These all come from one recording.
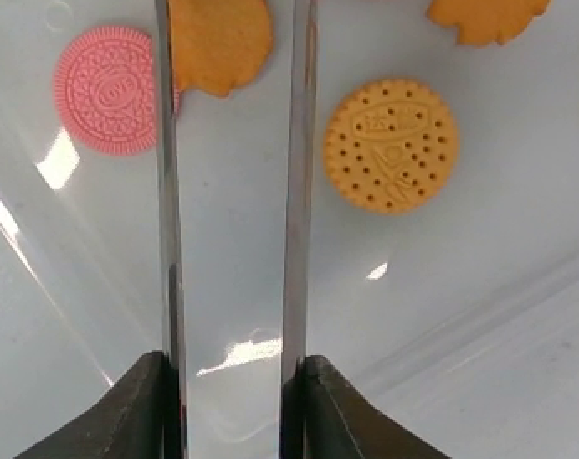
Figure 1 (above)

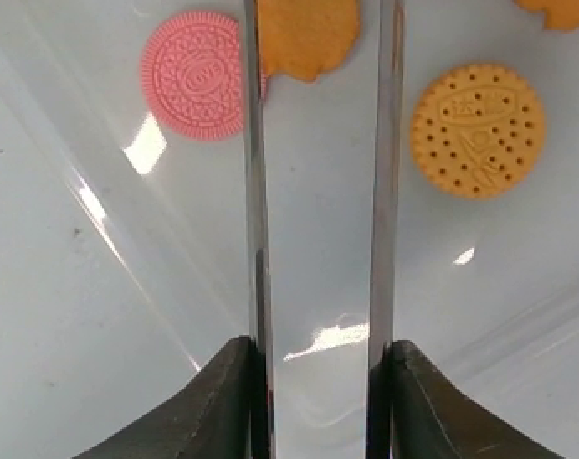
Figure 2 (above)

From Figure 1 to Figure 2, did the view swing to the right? no
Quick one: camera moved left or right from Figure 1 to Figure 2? left
